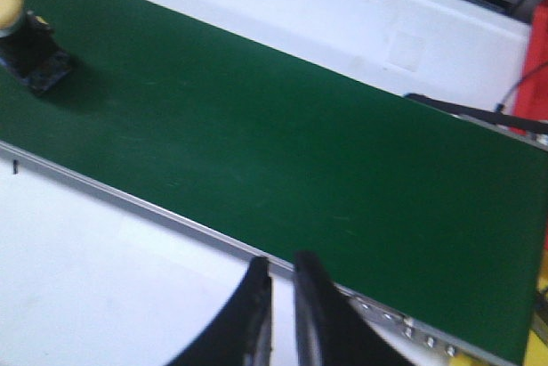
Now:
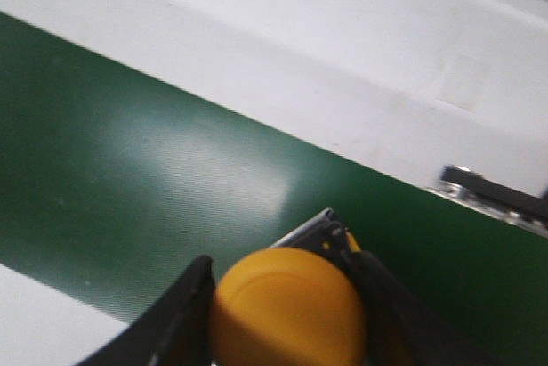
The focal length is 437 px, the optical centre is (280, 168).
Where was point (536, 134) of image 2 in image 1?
[464, 87]
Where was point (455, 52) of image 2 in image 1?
[396, 30]
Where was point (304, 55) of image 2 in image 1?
[278, 28]
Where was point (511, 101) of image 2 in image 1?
[442, 64]
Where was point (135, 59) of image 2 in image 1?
hidden
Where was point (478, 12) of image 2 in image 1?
[409, 4]
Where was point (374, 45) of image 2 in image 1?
[333, 24]
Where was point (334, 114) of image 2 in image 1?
hidden
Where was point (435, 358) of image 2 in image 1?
on the gripper
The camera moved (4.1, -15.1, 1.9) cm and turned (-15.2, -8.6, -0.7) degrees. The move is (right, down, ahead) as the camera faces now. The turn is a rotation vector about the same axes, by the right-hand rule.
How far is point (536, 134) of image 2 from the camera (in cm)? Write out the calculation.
In image 1: (464, 87)
Lens distortion: small
Without the rotation = (464, 87) rotated by (15.2, 8.6, 0.7) degrees = (572, -53)
Shift in y = -53 - 134 = -187 px
Pixels from centre = -53 - 168 = -221 px
Depth = (focal length * move down - pixels from centre * move ahead) / shift = (437 * (-15.1) - (-221) * 1.9) / (-187) = (-6598.7 - (-419.9)) / (-187) = -6178.8 / (-187) = 33.0 cm
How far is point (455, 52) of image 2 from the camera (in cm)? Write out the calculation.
In image 1: (396, 30)
Lens distortion: small
Without the rotation = (396, 30) rotated by (15.2, 8.6, 0.7) degrees = (495, -124)
Shift in y = -124 - 52 = -176 px
Pixels from centre = -124 - 168 = -292 px
Depth = (focal length * move down - pixels from centre * move ahead) / shift = (437 * (-15.1) - (-292) * 1.9) / (-176) = (-6598.7 - (-554.8)) / (-176) = -6043.9 / (-176) = 34.3 cm
